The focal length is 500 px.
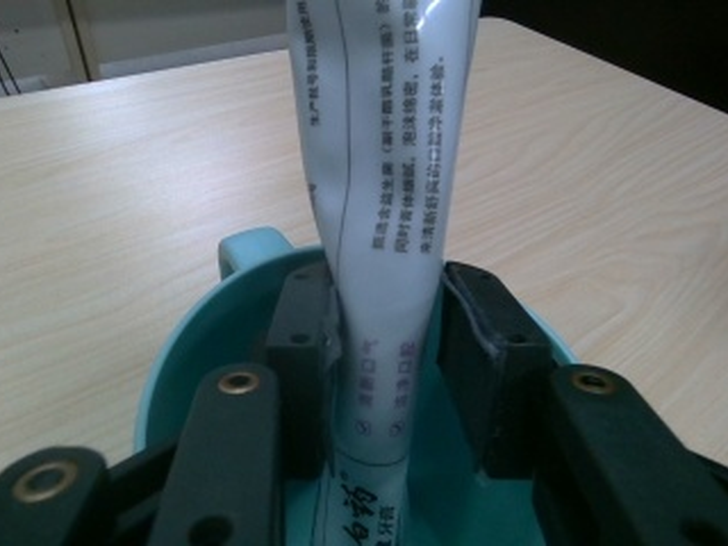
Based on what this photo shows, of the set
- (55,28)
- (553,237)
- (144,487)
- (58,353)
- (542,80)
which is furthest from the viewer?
(55,28)

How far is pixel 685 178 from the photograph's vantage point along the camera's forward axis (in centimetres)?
37.7

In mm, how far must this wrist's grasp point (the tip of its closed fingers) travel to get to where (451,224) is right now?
197

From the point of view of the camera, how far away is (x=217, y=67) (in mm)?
416

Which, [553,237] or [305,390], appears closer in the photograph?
[305,390]

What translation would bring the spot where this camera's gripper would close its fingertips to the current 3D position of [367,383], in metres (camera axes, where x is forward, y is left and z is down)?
(-0.036, 0.004, 0.010)

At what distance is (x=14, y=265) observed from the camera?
0.764 ft

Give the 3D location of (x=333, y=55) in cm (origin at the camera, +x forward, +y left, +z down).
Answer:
(7.2, 0.5, -3.2)

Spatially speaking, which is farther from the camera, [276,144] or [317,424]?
[276,144]

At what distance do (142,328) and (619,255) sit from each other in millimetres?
267

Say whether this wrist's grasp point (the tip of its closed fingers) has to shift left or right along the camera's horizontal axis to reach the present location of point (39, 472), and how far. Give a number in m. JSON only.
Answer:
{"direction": "left", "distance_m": 0.041}

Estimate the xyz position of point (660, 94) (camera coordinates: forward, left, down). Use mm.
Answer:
(488, -287, -173)

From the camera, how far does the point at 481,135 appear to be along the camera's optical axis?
0.38 metres

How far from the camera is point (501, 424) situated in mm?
76

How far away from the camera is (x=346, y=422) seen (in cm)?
8.1

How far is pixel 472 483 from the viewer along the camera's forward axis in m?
0.12

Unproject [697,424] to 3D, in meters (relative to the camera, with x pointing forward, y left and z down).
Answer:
(0.222, -0.146, 0.066)

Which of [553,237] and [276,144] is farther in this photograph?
[276,144]

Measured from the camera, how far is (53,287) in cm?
22.6

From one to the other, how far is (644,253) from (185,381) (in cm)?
29.8

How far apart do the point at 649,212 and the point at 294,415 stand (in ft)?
1.11

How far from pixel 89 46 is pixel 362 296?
1519 mm

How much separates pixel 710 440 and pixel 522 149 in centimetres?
23.3

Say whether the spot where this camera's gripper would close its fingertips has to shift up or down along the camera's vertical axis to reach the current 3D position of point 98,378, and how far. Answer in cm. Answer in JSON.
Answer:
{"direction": "down", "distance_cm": 3.6}

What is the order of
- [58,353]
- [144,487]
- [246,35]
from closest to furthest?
1. [144,487]
2. [58,353]
3. [246,35]

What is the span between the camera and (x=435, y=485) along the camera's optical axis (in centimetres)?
15.1

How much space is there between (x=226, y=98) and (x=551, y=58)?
13.73 inches
